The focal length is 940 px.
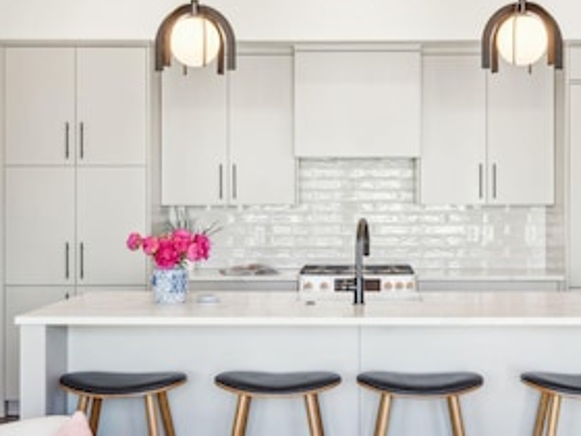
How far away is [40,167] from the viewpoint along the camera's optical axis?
5998 mm

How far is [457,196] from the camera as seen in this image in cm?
605

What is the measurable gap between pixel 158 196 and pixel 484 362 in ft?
9.55

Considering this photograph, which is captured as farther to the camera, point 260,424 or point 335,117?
point 335,117

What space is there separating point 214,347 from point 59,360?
2.11 feet

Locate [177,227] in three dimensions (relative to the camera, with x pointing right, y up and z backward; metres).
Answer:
(-0.75, -0.07, -6.37)

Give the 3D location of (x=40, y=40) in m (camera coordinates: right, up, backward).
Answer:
(-1.52, 1.08, -5.97)

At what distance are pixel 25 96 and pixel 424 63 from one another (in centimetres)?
251

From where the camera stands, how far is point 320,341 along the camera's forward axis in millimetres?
3958

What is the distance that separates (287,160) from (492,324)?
2.62 meters

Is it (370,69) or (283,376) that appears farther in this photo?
(370,69)

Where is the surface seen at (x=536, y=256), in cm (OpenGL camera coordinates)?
(167, -26, -631)

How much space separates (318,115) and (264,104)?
380 mm

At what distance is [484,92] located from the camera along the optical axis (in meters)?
6.03

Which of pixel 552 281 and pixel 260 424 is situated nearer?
pixel 260 424

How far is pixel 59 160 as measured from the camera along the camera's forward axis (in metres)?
5.99

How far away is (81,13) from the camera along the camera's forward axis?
235 inches

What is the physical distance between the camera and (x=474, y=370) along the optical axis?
389 centimetres

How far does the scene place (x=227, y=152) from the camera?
6138 millimetres

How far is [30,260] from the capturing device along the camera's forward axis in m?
5.99

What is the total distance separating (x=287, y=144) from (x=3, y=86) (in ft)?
5.85
